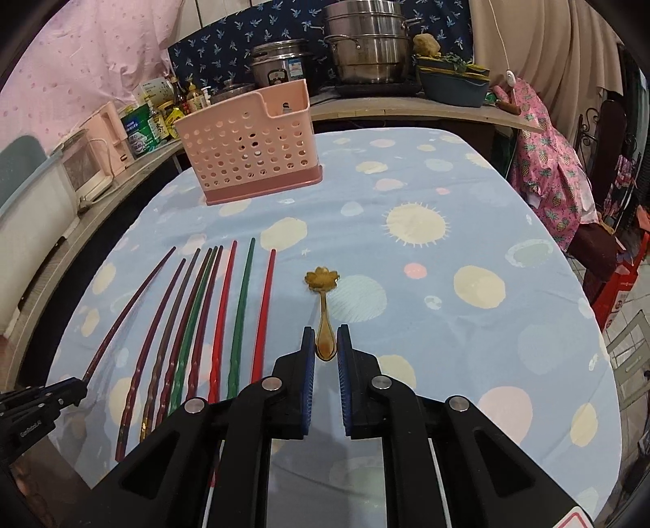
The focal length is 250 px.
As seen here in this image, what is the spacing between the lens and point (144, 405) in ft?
0.49

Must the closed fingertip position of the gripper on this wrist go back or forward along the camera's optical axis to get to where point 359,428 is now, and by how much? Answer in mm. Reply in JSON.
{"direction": "back", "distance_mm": 69}

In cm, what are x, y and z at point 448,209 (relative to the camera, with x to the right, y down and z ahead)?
(13.4, -6.9, 24.8)

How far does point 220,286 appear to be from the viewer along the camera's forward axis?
0.749 ft

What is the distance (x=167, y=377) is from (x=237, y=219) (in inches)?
8.11

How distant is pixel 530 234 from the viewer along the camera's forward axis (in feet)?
0.67

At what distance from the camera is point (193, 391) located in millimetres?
157

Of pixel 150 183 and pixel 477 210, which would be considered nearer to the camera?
pixel 477 210

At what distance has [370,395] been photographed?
0.232 feet

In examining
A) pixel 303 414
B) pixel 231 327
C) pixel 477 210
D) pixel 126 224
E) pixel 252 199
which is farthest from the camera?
pixel 126 224

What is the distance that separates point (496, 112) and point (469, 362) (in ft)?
2.61

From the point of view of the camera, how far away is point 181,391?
158 millimetres

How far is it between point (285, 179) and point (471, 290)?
0.27 metres

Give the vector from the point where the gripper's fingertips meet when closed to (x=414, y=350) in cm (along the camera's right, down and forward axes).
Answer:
(5.8, 1.6, 2.8)

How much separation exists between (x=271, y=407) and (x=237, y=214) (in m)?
0.29

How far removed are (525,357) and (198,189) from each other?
1.723ft

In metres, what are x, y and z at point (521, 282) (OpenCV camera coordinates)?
(0.169, 0.008, 0.171)

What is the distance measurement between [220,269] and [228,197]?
15.0 centimetres

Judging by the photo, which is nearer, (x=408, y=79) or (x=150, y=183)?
(x=150, y=183)

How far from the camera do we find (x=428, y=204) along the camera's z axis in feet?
0.85

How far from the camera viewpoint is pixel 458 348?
0.15m

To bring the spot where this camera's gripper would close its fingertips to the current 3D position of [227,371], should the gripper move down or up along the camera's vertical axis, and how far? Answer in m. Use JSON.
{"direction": "down", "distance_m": 0.038}

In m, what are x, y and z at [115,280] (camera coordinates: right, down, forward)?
(-0.310, 0.012, 0.273)

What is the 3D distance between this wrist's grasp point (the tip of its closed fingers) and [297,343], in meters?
0.05

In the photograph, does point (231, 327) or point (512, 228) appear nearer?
point (231, 327)

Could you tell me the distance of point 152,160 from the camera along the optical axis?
17.56 inches

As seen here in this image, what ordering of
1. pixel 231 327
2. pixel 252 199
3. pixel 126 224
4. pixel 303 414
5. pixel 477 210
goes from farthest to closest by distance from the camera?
pixel 126 224
pixel 252 199
pixel 477 210
pixel 231 327
pixel 303 414
